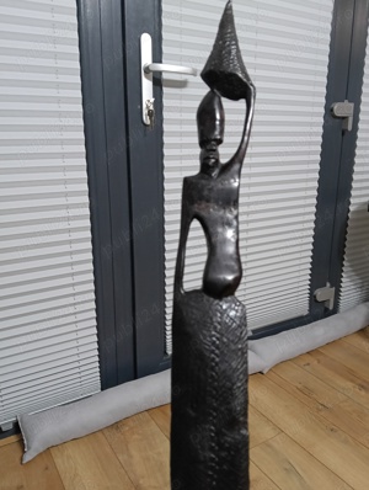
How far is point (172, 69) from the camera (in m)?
1.042
